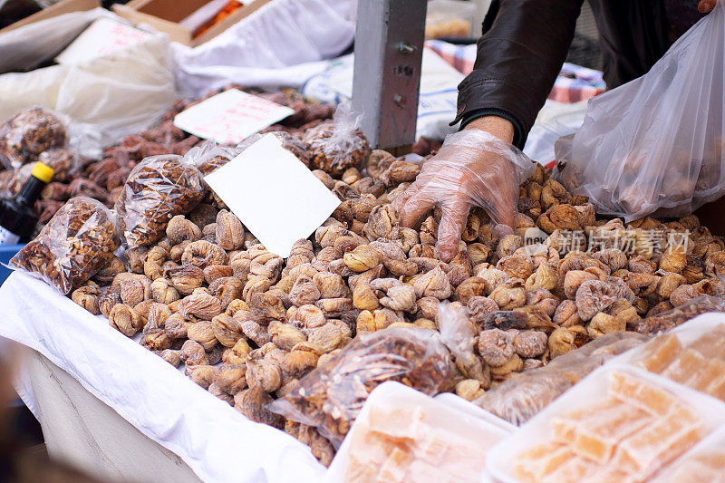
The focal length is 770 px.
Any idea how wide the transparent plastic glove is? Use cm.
15.6

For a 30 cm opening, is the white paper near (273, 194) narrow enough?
yes

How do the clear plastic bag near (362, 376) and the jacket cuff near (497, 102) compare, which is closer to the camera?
clear plastic bag

